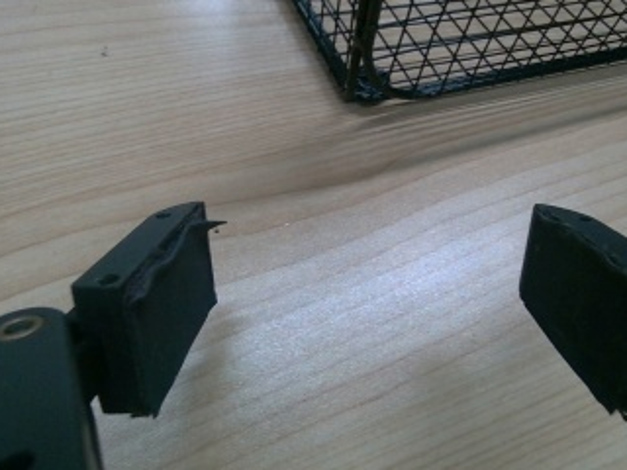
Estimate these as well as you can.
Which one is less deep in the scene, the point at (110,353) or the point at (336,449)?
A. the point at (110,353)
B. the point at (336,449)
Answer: A
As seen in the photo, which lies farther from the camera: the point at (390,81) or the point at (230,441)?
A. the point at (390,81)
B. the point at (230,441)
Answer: A
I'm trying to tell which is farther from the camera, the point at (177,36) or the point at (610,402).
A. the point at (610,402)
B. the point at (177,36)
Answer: B
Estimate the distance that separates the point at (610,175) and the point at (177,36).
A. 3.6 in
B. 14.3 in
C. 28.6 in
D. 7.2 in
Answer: D
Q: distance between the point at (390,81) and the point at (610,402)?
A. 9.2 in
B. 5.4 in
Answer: B
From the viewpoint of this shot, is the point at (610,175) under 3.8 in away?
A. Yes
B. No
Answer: B
